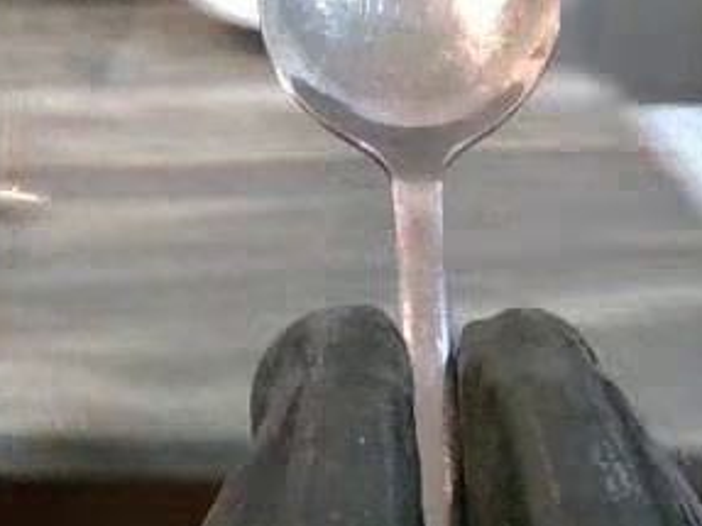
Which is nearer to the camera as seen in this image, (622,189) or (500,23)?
(500,23)

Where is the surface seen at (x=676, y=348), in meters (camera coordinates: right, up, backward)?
(0.099, -0.026, -0.303)

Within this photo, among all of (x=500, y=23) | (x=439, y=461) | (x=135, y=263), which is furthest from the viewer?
(x=135, y=263)

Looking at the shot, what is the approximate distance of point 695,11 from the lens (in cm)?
94.0

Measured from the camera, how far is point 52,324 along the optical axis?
1.032 feet

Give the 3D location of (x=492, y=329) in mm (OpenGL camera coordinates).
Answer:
(13, -6, -90)

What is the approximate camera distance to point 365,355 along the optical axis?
8.5cm

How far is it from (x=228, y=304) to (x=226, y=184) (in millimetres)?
102

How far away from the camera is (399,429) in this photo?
74 mm

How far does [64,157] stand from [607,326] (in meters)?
0.255

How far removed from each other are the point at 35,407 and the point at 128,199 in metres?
0.143

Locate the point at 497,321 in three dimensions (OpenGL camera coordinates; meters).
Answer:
(0.014, -0.005, -0.093)

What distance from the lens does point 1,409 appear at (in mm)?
276

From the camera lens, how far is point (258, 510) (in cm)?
6.6

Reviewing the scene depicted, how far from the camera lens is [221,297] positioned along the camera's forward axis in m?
0.330

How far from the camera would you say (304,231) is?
0.377m

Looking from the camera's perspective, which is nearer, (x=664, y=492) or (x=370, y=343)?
(x=664, y=492)

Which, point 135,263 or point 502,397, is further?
point 135,263

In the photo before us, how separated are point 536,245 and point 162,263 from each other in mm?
137

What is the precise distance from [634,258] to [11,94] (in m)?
0.346

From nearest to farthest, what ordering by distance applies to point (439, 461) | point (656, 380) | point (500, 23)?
1. point (439, 461)
2. point (500, 23)
3. point (656, 380)

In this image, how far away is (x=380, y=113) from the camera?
0.128 meters
